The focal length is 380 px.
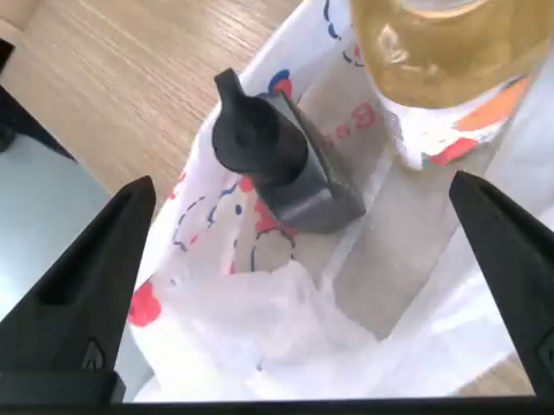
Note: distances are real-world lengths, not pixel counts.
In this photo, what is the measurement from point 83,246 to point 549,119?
23.2cm

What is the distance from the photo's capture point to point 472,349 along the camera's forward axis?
16.9 cm

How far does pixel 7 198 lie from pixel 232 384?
1.625m

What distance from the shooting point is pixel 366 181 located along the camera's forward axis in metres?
0.246

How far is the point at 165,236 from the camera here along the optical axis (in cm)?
19.3

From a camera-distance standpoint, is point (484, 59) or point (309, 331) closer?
point (484, 59)

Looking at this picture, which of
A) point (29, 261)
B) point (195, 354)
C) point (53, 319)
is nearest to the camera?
point (53, 319)

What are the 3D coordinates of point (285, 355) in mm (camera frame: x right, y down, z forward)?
(5, 83, 212)

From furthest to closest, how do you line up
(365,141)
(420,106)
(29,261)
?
(29,261) → (365,141) → (420,106)

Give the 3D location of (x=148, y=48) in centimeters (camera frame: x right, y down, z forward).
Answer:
(-11.6, -14.4, 33.7)

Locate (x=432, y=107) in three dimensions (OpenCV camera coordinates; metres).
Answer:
(0.054, -0.035, 0.131)

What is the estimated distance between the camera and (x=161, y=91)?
32.4cm

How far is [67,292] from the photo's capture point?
8.0cm

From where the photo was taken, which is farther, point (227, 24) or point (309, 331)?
point (227, 24)

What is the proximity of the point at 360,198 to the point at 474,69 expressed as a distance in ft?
0.411

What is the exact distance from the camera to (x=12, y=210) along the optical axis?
56.20 inches

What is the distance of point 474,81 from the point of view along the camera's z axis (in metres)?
0.122

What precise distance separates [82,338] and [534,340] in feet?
0.319

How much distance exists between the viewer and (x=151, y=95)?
1.072ft

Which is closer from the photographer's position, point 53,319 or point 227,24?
point 53,319

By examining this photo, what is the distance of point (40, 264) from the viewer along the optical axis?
1.335 meters

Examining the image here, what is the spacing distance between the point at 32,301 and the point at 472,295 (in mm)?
168
